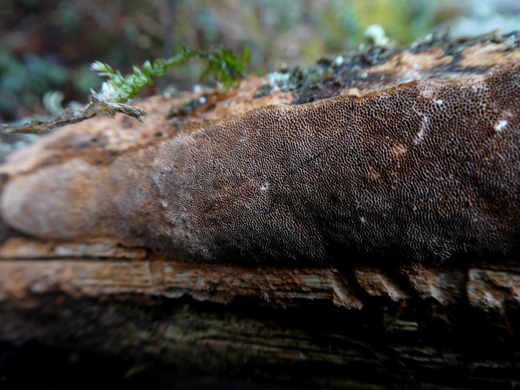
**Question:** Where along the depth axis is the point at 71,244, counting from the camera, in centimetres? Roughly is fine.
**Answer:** 6cm

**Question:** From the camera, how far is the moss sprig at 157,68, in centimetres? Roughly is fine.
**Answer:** 5cm

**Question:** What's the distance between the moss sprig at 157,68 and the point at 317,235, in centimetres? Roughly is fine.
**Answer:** 3cm

